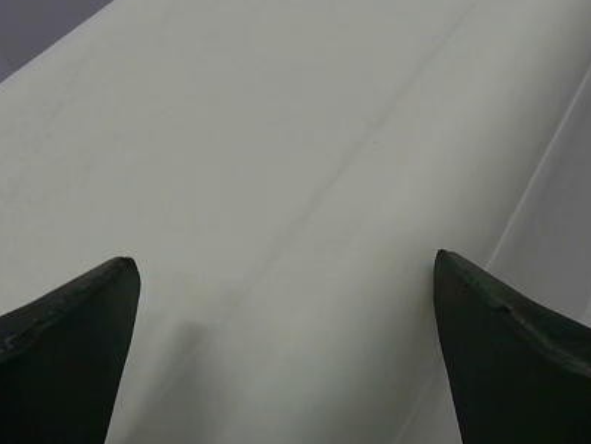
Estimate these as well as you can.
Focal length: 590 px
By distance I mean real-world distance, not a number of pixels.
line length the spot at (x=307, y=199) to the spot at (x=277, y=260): 0.024 m.
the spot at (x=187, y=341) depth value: 0.151 m.
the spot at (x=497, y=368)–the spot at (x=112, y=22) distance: 0.328 m.
